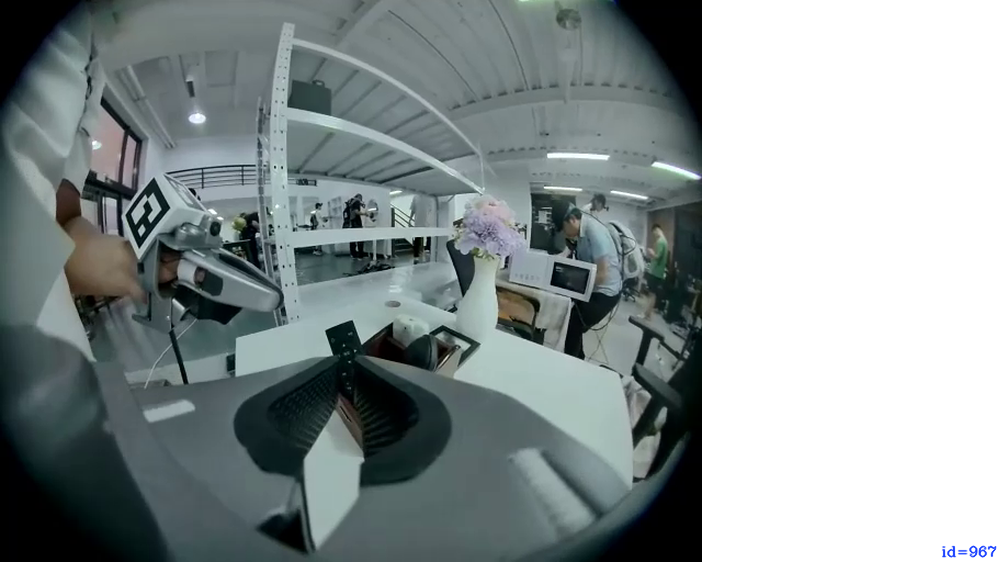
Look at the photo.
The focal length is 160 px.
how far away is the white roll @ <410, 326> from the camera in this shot ~21 centimeters.
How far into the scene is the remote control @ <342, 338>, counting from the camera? ~21 centimeters.
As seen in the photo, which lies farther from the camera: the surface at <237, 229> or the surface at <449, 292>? The surface at <237, 229>.
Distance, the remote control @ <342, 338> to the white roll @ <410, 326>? ~9 centimeters.
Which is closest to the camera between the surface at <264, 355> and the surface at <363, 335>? The surface at <264, 355>.
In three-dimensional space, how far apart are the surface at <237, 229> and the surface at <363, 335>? ~208 centimeters.
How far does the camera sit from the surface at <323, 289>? ~108 centimeters.
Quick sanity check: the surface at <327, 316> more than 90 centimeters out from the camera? Nope.
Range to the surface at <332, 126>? ~48 centimeters.
